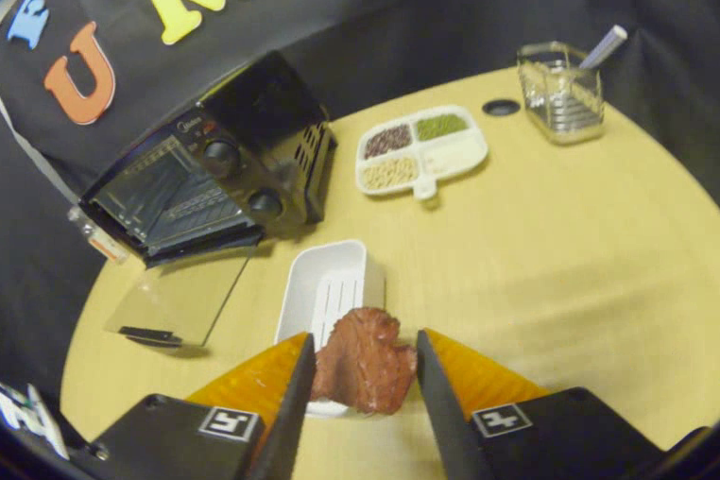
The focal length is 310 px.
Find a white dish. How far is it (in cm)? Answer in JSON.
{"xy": [338, 281], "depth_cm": 26.2}
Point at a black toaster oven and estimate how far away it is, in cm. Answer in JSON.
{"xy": [153, 205], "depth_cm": 44.1}
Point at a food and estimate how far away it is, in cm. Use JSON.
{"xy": [388, 172], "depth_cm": 35.3}
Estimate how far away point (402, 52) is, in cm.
52.2
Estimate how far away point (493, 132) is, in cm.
34.9
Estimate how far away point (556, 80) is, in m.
0.24
